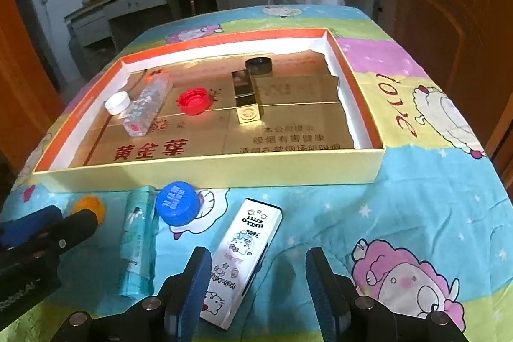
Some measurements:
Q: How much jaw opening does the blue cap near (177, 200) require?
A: 29 mm
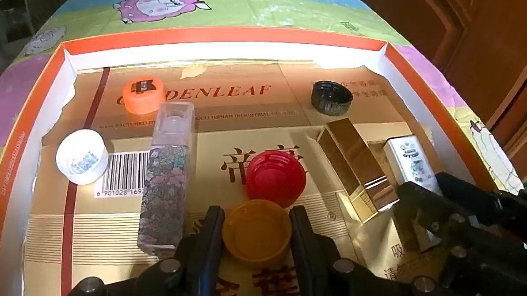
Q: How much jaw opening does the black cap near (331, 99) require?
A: 29 mm
